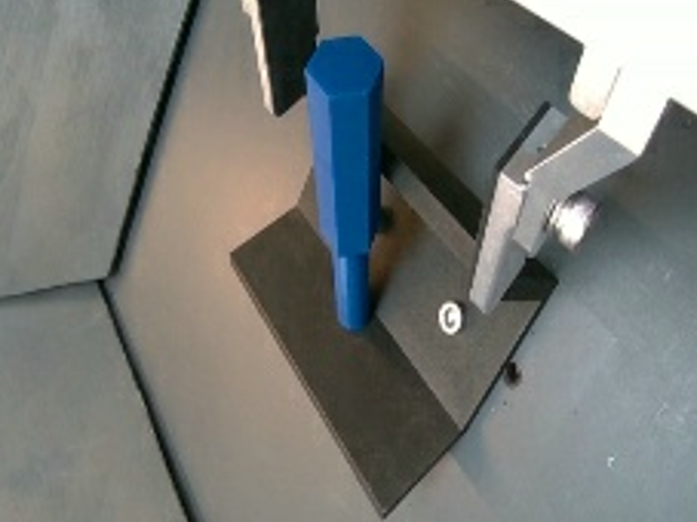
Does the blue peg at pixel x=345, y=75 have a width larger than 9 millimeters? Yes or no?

Yes

